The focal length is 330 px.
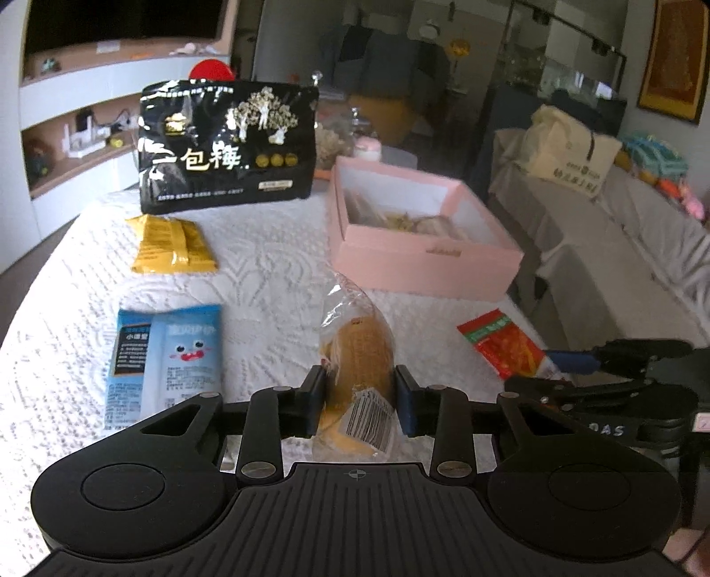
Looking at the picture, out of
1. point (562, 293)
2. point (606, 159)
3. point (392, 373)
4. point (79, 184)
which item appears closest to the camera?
point (392, 373)

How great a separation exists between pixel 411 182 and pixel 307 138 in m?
0.16

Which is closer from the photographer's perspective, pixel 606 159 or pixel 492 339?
pixel 492 339

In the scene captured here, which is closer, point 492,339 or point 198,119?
point 492,339

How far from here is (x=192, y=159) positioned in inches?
13.47

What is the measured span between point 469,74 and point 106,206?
15.480ft

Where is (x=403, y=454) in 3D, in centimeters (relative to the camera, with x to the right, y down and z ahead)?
(3.1, 10.6, 19.9)

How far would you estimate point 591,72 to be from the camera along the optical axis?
1.96 meters

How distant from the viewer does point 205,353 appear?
214 mm

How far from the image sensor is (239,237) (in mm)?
350

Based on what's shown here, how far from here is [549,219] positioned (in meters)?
1.09

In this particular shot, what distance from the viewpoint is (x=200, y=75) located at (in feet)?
2.71

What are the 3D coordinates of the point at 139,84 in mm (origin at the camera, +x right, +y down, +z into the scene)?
(-1254, -1208, 1329)

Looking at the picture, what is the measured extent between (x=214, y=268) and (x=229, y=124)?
0.629 ft

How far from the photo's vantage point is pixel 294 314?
0.28 meters

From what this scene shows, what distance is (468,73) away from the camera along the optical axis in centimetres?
361.3

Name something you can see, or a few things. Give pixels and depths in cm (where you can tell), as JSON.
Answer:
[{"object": "yellow packet", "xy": [173, 243], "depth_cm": 27.7}, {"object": "pink box", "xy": [425, 262], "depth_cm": 31.4}, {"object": "clear-wrapped golden cake", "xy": [360, 351]}]

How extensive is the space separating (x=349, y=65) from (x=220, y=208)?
5.115 ft
